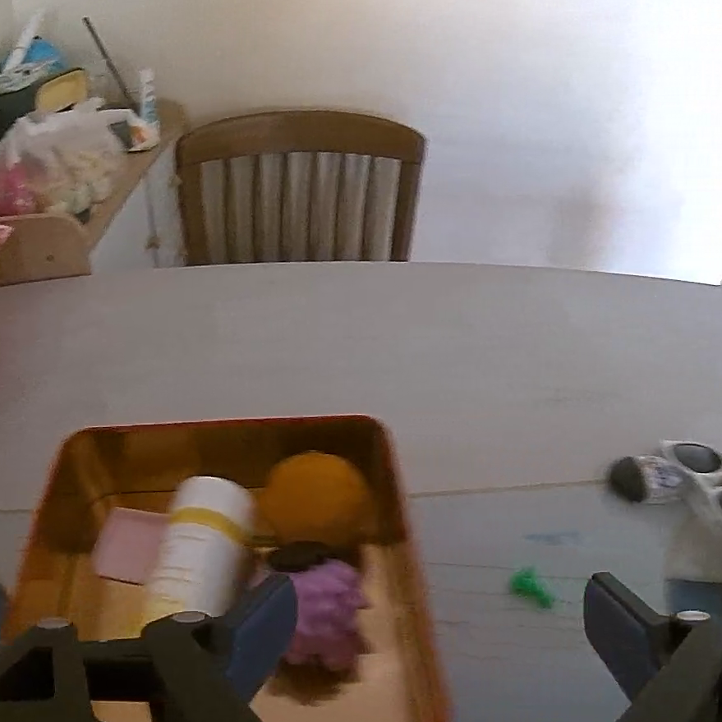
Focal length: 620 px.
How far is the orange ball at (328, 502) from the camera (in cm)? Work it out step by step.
Physical size ≈ 6.0 cm
Edges: (257, 495), (374, 507)
Apparent size = √((374 - 257)² + (507 - 495)²) = 118 px
Distance = focal length · physical size / apparent size = 620 · 6.0 / 118 = 31.5 cm
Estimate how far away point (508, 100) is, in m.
1.073
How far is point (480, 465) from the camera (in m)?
0.400
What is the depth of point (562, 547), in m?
0.354
